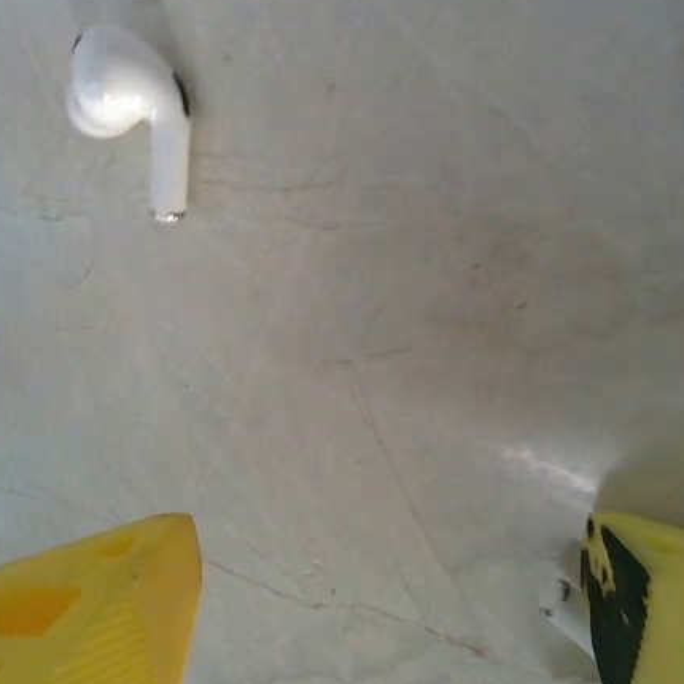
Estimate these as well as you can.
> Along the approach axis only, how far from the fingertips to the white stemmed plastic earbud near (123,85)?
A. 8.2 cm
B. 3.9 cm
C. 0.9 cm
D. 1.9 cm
B.
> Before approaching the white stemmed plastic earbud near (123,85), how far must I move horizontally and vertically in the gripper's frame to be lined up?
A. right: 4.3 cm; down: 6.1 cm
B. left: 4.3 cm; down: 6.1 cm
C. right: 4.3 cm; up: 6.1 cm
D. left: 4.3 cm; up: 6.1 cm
D.
